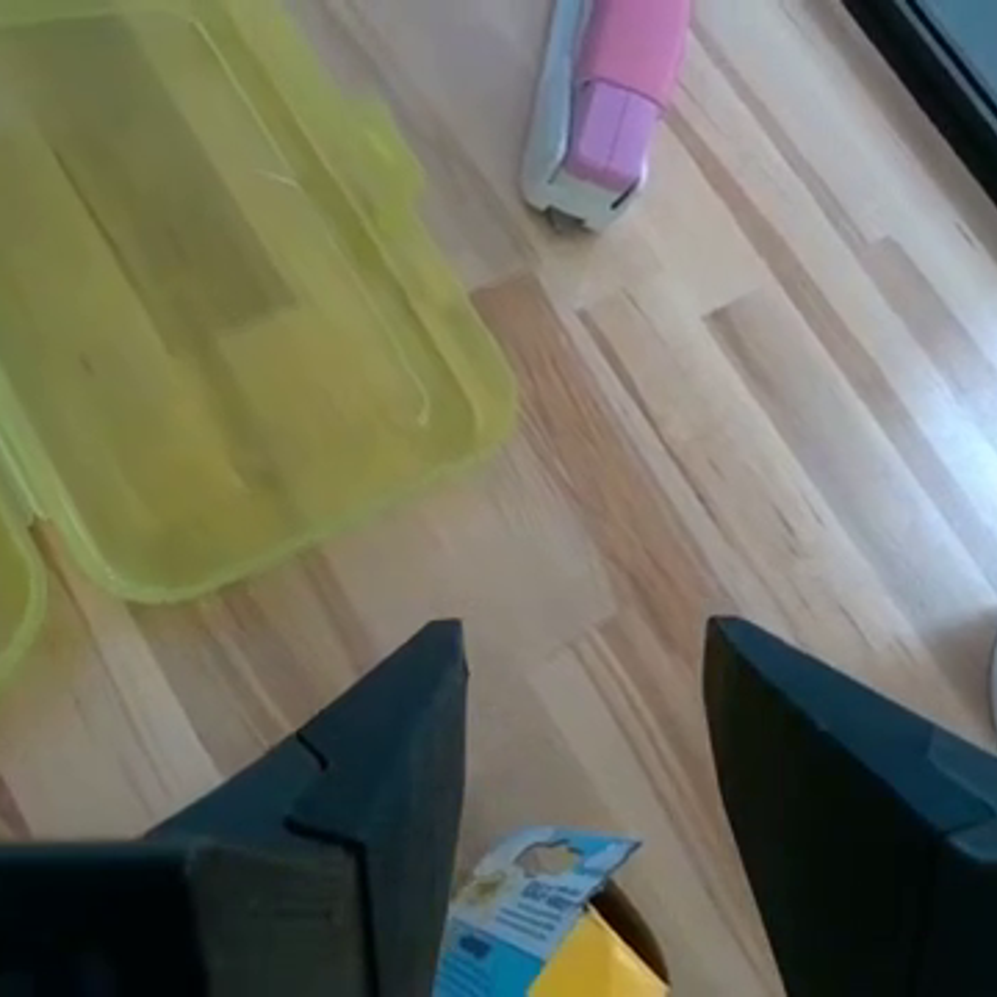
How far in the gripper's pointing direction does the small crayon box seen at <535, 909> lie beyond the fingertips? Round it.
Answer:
6 cm.
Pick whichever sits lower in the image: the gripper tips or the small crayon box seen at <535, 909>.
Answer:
The small crayon box seen at <535, 909>.
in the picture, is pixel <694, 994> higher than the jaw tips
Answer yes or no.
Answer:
No.
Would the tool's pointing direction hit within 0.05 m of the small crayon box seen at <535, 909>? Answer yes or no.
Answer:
No.
